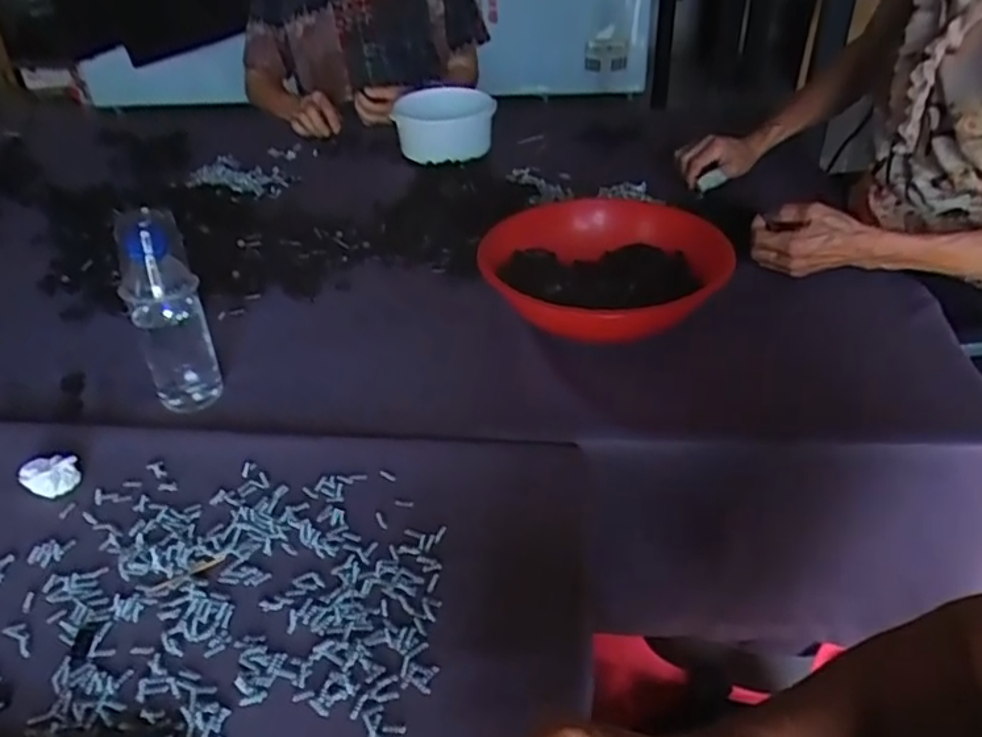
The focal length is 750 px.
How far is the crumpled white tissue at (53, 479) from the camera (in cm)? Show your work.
Opposite edges: (18, 476), (81, 476)
Real size ≈ 5.0 cm
Apparent size = 81 − 18 = 63 px
Distance = focal length × real size ÷ apparent size = 750 × 5.0 ÷ 63 = 59.5 cm
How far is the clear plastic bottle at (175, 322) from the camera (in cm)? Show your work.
Opposite edges: (128, 210), (204, 408)
Real size ≈ 19.0 cm
Apparent size = √((204 − 128)² + (408 − 210)²) = 212 px
Distance = focal length × real size ÷ apparent size = 750 × 19.0 ÷ 212 = 67.2 cm
